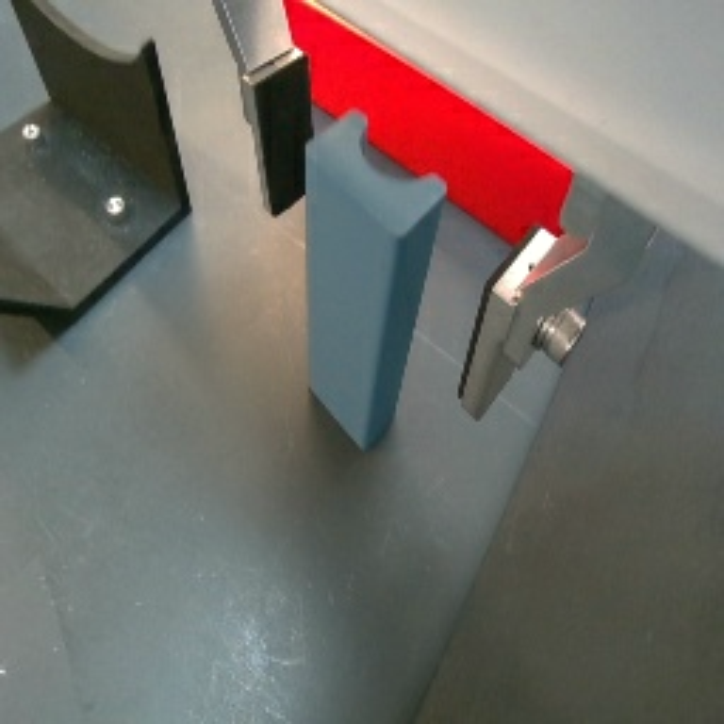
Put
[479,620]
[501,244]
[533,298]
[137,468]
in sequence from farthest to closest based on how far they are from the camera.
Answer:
[501,244] → [137,468] → [479,620] → [533,298]

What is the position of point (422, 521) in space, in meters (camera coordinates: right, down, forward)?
(0.030, 0.051, 0.188)

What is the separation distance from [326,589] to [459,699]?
0.186 ft

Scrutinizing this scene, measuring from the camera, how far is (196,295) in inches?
9.07

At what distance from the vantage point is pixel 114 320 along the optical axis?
0.220 meters

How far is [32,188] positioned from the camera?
0.246 metres

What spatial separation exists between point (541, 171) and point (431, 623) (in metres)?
0.175

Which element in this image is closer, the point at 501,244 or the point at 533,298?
the point at 533,298

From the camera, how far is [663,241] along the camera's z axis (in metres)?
0.231

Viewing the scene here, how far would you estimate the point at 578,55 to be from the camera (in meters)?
0.065

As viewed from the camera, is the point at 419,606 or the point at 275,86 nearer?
the point at 275,86

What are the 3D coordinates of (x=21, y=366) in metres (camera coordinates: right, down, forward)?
(-0.157, 0.002, 0.206)

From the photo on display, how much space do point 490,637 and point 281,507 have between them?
0.292ft

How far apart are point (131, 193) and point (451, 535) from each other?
8.63 inches

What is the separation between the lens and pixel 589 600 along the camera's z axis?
13.9cm

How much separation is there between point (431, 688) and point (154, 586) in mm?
108

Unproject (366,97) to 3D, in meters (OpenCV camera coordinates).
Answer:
(0.008, -0.125, 0.277)

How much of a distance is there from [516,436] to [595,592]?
0.074 m

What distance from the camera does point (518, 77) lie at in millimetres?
72

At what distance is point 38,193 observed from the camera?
0.244 meters

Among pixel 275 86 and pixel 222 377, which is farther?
pixel 222 377

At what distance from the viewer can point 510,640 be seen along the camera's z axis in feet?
0.485

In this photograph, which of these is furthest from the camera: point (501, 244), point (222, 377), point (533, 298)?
point (501, 244)
